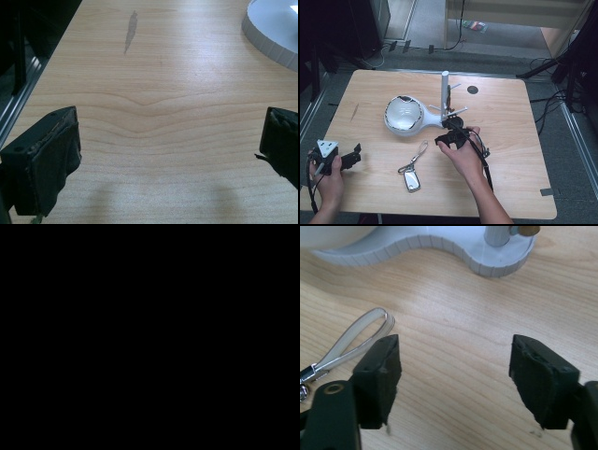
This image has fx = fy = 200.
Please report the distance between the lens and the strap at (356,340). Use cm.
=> 17.3 cm
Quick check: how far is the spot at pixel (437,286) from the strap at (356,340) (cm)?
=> 8.5 cm
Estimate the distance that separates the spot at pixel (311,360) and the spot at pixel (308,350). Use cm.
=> 1.0 cm
